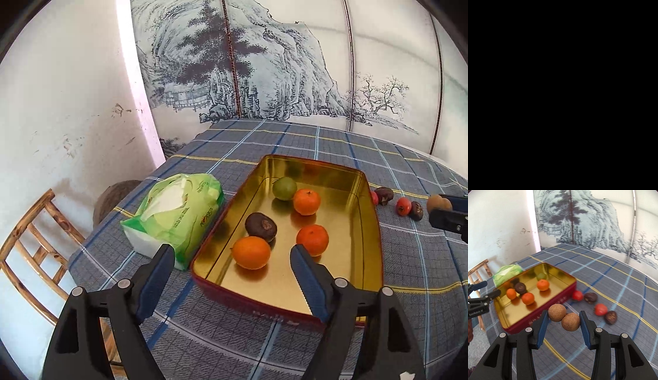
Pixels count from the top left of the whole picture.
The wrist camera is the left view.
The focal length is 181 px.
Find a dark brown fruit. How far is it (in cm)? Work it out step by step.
Position in the image: (260, 227)
Opposite edges: (245, 220), (277, 232)
Apparent span = √((277 - 245)² + (232 - 220)²) = 34 px
True span ≈ 4.1 cm
Depth = focal length × true span / apparent span = 181 × 4.1 / 34 = 21.8 cm
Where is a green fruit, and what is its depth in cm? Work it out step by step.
Position in the image: (283, 189)
Opposite edges: (272, 189), (297, 189)
Apparent span = 297 - 272 = 25 px
True span ≈ 3.8 cm
Depth = focal length × true span / apparent span = 181 × 3.8 / 25 = 27.5 cm
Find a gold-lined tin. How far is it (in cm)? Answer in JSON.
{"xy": [373, 234], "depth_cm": 15.8}
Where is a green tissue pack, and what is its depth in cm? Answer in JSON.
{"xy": [175, 210], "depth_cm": 19.8}
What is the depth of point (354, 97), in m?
0.524
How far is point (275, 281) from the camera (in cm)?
17.7
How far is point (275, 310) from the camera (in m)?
0.114
